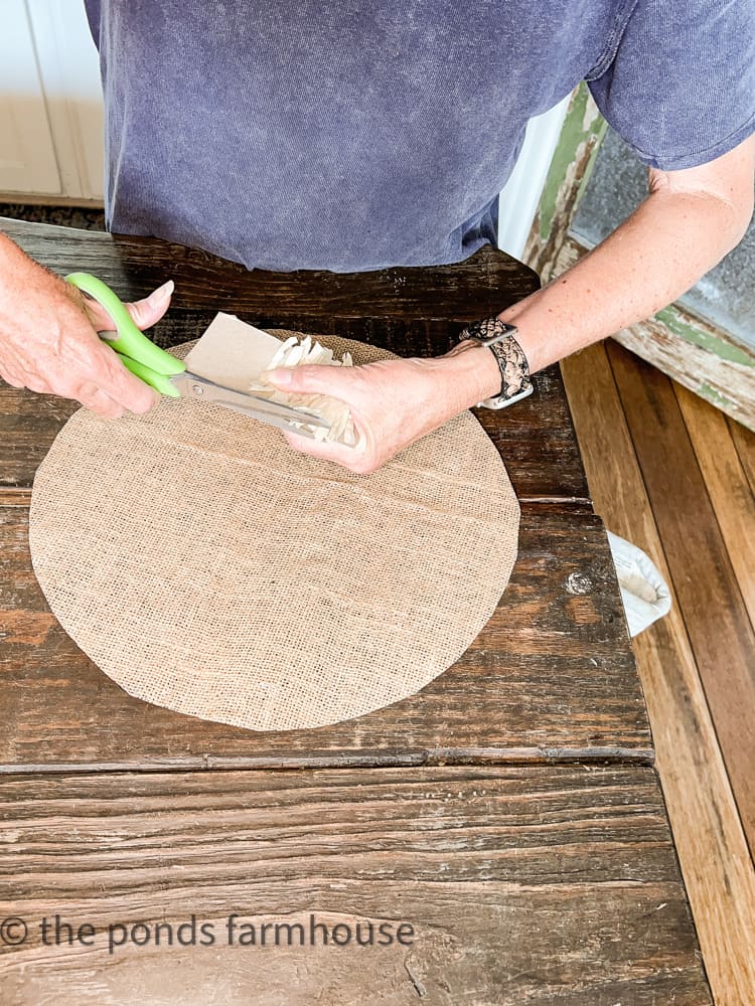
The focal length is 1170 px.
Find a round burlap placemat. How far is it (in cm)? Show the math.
Position in the image: (267, 558)
Edges: (33, 546), (508, 574)
Size in the image = √((508 - 33)² + (574 - 546)²) = 476 px
Physical size ≈ 33.0 cm
Distance from the camera = focal length × physical size / size in the image = 1170 × 33.0 / 476 = 81.1 cm
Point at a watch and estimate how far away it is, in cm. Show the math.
Position in the image: (504, 360)
Edges: (487, 318), (517, 400)
Size in the image = √((517 - 487)² + (400 - 318)²) = 87 px
Physical size ≈ 6.6 cm
Distance from the camera = focal length × physical size / size in the image = 1170 × 6.6 / 87 = 88.8 cm
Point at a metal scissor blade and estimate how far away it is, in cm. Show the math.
Position in the image: (249, 404)
Edges: (170, 378), (327, 429)
Size in the image = √((327 - 170)² + (429 - 378)²) = 165 px
Physical size ≈ 11.8 cm
Distance from the camera = focal length × physical size / size in the image = 1170 × 11.8 / 165 = 83.7 cm
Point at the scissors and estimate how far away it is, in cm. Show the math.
Position in the image: (176, 369)
Edges: (65, 279), (313, 436)
Size in the image = √((313 - 65)² + (436 - 279)²) = 294 px
Physical size ≈ 20.8 cm
Distance from the camera = focal length × physical size / size in the image = 1170 × 20.8 / 294 = 82.8 cm
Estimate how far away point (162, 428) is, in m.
0.868
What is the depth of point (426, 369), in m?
0.859
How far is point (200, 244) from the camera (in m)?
0.976
